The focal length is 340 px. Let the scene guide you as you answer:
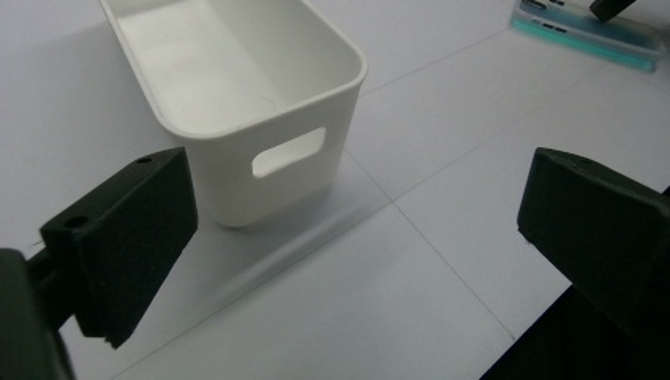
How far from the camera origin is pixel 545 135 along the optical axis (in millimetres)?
282

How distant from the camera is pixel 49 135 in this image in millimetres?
237

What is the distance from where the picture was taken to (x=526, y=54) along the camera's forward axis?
1.118ft

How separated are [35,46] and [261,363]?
318 millimetres

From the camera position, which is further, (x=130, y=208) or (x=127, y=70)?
(x=127, y=70)

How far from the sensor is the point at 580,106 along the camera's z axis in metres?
0.305

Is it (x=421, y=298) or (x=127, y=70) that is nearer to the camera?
(x=421, y=298)

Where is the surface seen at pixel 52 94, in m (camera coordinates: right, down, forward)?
(-0.214, -0.073, 0.258)

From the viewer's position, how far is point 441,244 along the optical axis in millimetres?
220

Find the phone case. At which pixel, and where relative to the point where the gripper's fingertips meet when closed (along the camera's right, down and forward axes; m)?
(583, 37), offset (0.261, -0.159, 0.256)

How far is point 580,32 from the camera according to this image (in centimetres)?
36.7

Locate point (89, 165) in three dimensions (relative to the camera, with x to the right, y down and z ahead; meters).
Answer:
(-0.164, -0.017, 0.227)

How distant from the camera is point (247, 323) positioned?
183mm

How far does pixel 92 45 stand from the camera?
0.292 meters

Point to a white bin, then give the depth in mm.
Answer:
(269,182), 183 mm

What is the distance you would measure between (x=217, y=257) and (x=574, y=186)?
0.180 metres

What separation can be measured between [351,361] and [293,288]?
0.050 meters

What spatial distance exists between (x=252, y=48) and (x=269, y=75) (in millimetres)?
36

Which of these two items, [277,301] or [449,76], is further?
[449,76]
